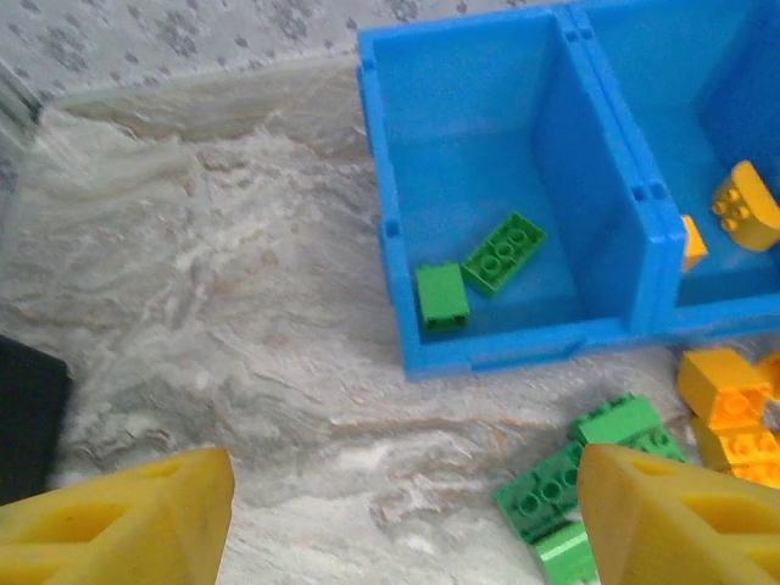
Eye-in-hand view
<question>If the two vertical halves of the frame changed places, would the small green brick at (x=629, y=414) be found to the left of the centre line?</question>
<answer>yes</answer>
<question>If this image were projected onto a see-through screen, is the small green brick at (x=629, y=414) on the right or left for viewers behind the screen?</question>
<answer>left</answer>
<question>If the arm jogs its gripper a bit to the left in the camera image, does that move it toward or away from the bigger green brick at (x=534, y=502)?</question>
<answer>away from</answer>
